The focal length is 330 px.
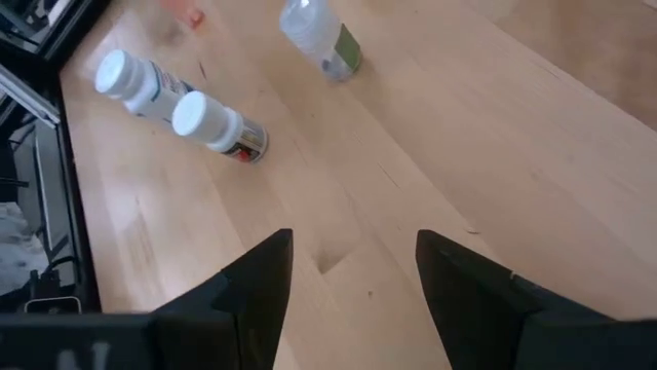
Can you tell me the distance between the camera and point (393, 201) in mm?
212

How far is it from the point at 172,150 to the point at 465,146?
0.27 meters

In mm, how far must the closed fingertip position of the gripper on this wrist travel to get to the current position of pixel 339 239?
116

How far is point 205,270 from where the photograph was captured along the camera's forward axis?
27.4 cm

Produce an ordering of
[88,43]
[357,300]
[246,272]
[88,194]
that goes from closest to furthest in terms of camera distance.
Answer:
[246,272] < [357,300] < [88,194] < [88,43]

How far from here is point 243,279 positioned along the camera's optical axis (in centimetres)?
7.0

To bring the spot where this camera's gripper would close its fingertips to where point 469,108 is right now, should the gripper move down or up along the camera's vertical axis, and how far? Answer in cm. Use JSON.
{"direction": "up", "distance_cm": 6.5}

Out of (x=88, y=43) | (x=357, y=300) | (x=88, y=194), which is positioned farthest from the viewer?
(x=88, y=43)

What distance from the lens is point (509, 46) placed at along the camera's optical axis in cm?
20.0

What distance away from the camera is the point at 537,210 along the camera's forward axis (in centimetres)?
17.3

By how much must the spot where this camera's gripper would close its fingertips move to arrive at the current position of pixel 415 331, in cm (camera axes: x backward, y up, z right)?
(-7.8, -6.4, 3.9)

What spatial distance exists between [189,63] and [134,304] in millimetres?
250

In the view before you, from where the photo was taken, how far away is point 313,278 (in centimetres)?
22.6

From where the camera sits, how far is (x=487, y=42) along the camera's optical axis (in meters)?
0.21

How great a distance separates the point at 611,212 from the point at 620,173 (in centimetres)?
2.0

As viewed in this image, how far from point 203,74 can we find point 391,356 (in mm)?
307

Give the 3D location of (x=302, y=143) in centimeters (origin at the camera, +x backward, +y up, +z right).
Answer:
(-25.9, 3.2, -1.9)

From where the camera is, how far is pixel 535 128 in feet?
0.60

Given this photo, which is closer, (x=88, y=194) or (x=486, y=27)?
(x=486, y=27)

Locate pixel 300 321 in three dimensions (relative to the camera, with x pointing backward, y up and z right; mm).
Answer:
(-222, -91, -18)

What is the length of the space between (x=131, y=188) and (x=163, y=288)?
124 mm

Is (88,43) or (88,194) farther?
(88,43)

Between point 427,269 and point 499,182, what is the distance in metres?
0.11

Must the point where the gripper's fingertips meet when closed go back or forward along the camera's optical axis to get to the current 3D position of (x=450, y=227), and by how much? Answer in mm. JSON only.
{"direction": "forward", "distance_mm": 83}

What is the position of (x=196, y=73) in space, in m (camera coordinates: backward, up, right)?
(-0.348, 0.117, -0.136)

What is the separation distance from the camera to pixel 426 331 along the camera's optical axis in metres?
0.18

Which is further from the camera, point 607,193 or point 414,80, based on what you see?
point 414,80
